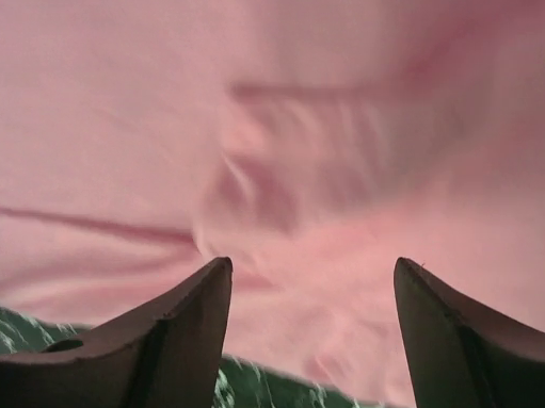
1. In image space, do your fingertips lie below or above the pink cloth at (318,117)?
below
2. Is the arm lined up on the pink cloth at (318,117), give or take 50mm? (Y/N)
Y
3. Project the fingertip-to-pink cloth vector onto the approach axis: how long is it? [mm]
~60mm
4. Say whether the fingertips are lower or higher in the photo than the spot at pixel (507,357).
higher
